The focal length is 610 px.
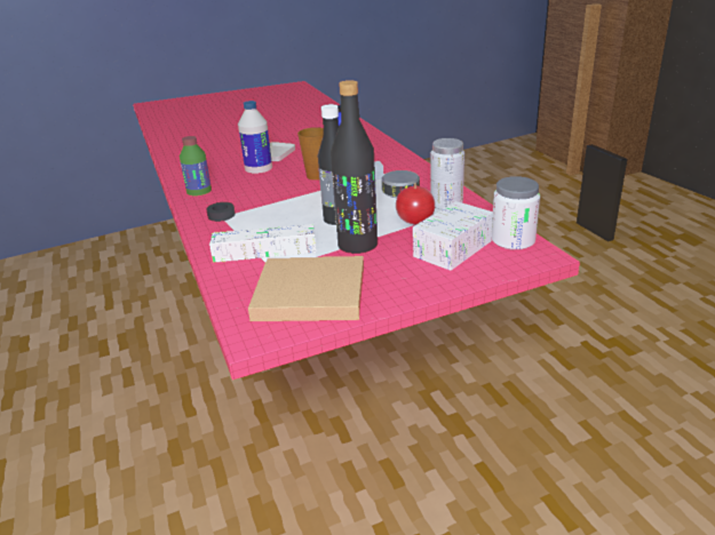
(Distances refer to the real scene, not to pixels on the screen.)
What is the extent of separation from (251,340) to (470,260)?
16.16 inches

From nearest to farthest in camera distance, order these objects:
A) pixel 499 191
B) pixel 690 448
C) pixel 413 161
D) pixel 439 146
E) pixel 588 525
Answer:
1. pixel 499 191
2. pixel 439 146
3. pixel 413 161
4. pixel 588 525
5. pixel 690 448

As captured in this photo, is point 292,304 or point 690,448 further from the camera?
point 690,448

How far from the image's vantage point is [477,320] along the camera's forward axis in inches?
97.41

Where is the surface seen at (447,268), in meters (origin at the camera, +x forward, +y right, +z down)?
(1.043, 0.156, 0.001)

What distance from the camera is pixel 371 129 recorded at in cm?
173.7

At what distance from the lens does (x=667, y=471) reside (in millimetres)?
1775

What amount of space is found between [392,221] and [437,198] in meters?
0.107

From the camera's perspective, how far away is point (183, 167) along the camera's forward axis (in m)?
1.350

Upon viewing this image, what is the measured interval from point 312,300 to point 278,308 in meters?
0.053

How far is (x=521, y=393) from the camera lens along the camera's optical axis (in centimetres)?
209.4

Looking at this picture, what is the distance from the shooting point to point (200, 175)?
4.457ft

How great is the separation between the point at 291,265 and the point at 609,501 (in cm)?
124.9

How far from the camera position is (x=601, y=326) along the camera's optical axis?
7.852ft

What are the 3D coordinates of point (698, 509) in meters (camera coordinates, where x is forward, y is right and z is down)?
(1.660, 0.942, 0.669)

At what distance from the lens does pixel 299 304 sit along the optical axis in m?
0.931

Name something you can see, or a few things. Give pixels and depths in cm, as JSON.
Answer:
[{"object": "jar", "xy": [447, 172], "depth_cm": 119.8}, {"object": "box", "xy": [308, 289], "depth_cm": 96.5}, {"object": "bottle", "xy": [195, 167], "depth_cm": 134.5}, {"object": "cup", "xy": [310, 150], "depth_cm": 138.1}]
